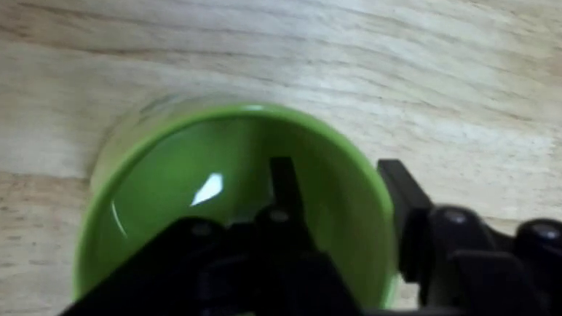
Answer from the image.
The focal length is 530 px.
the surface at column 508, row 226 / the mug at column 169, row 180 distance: 0.179 m
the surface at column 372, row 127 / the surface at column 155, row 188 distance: 0.103 m
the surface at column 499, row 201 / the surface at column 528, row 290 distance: 0.199 m
